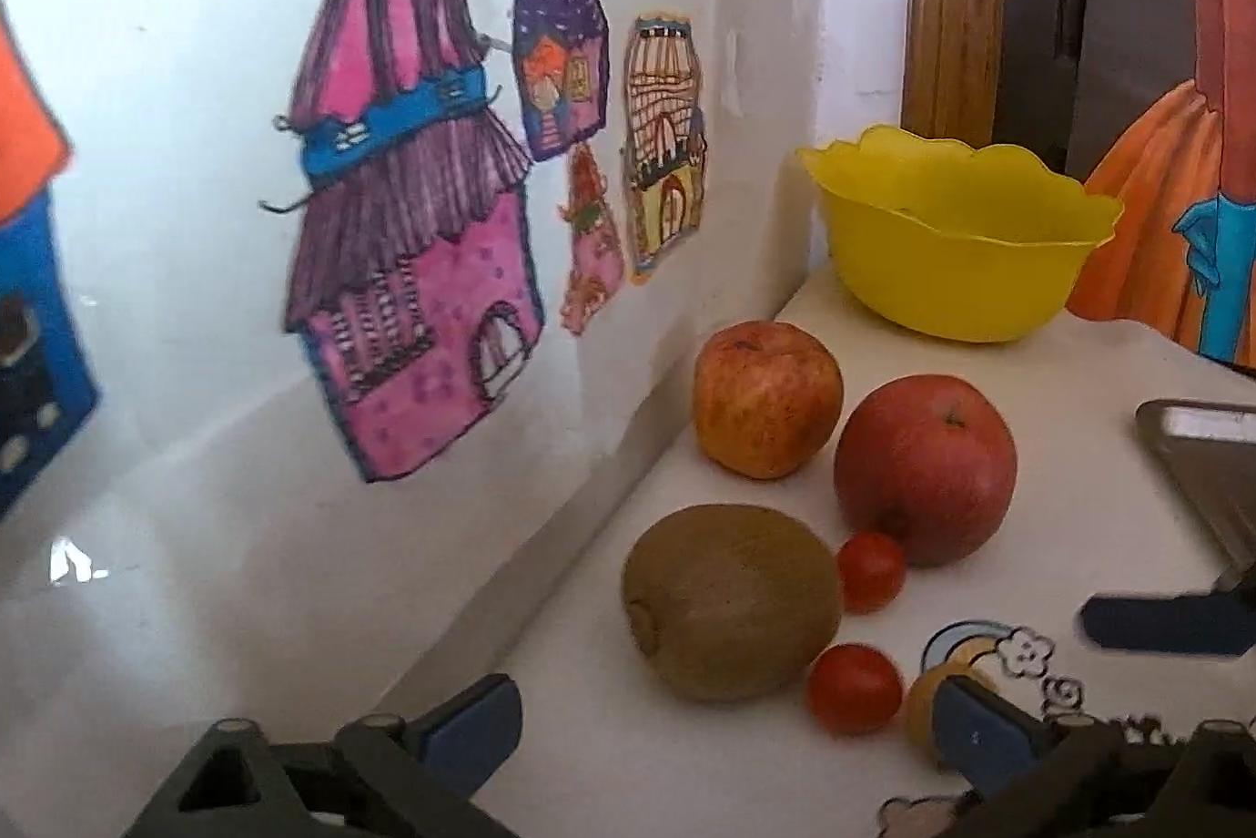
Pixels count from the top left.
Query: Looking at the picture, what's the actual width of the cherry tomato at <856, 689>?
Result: roughly 26 millimeters
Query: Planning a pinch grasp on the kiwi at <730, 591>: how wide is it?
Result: roughly 60 millimeters
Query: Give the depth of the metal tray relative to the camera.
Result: roughly 309 millimeters
